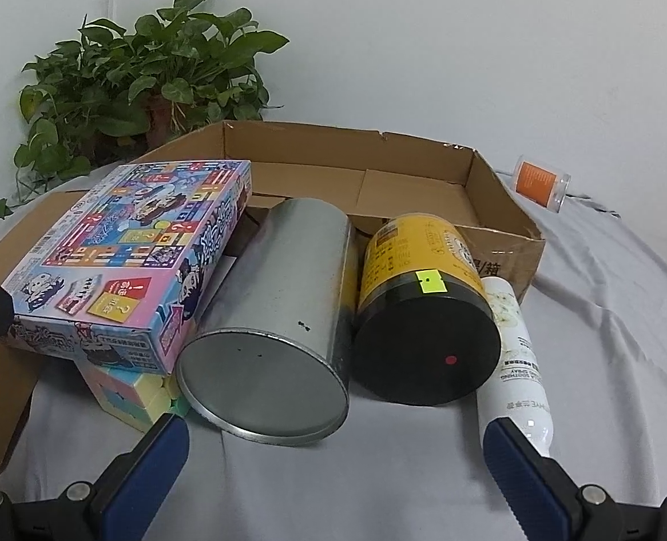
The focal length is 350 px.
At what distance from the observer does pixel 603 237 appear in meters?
0.51

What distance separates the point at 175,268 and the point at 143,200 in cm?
9.0

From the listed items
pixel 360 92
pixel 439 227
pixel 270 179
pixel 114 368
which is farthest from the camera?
pixel 360 92

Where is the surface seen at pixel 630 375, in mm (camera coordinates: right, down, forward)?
(290, 91, 240)

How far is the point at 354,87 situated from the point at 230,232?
1.903 feet

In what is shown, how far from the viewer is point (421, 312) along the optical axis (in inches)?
6.79

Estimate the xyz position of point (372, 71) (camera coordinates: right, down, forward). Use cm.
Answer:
(8.0, -42.0, 65.1)

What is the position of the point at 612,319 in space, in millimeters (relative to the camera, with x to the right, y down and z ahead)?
(320, 44, 307)

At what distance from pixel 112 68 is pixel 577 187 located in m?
1.00

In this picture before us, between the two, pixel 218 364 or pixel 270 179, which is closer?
pixel 218 364

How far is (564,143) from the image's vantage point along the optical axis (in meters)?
0.65

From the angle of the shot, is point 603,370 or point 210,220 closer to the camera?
point 210,220

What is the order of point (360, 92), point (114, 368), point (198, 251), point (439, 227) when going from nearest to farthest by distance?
point (114, 368)
point (198, 251)
point (439, 227)
point (360, 92)

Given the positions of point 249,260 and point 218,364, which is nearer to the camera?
point 218,364

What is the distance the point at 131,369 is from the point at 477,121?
0.77m

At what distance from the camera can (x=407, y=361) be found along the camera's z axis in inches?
7.60

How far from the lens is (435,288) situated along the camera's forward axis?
17.2cm

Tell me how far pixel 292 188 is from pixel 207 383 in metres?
0.38

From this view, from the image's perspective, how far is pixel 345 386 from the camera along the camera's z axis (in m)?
0.16

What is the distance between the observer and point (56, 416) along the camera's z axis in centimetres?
19.3

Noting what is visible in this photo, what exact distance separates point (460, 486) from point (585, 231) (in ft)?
1.78

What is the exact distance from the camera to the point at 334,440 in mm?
211

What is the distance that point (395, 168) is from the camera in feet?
1.89
